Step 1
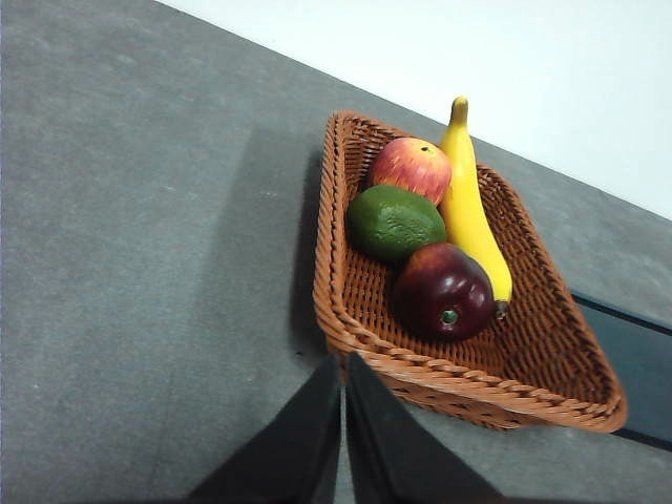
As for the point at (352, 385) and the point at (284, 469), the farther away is the point at (352, 385).
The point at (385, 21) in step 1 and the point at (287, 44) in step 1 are 14.2 cm apart.
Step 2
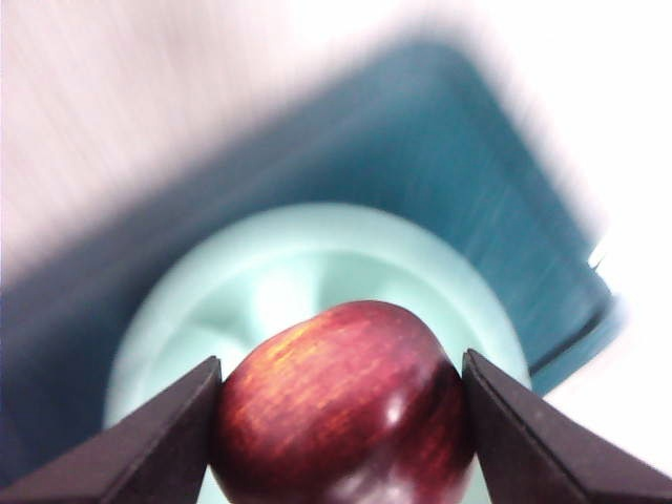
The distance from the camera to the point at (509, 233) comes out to 20.8 cm.
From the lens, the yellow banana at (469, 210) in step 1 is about 41.1 cm away.
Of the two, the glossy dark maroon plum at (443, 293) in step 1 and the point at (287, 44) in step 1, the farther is the point at (287, 44) in step 1.
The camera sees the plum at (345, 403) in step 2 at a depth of 9.4 cm.
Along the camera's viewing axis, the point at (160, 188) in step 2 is 19.6 cm out.
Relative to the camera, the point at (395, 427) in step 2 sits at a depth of 9.3 cm.
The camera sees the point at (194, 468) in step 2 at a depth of 10.0 cm.
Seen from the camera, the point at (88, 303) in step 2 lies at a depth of 18.9 cm.
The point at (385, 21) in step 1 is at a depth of 66.3 cm.
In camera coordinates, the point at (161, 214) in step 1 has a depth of 32.8 cm.
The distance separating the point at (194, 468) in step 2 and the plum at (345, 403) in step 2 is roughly 3.6 cm.
